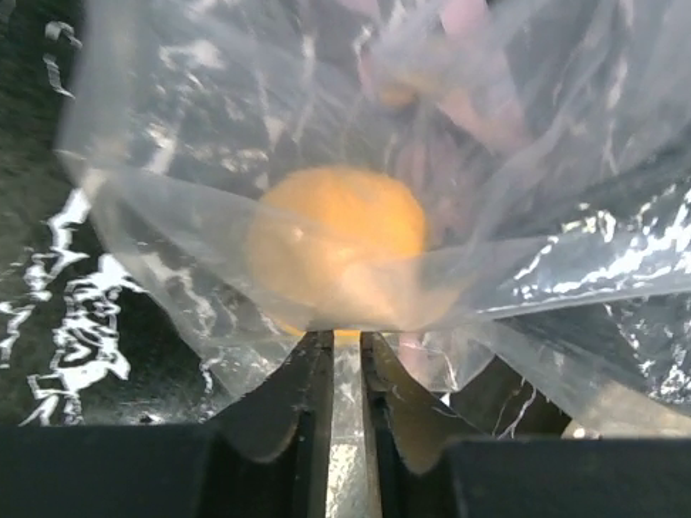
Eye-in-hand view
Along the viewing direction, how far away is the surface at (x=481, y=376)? 9.9 in.
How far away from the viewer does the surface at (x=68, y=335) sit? 6.9 in.
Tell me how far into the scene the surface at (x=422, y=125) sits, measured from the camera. 9.1 in.
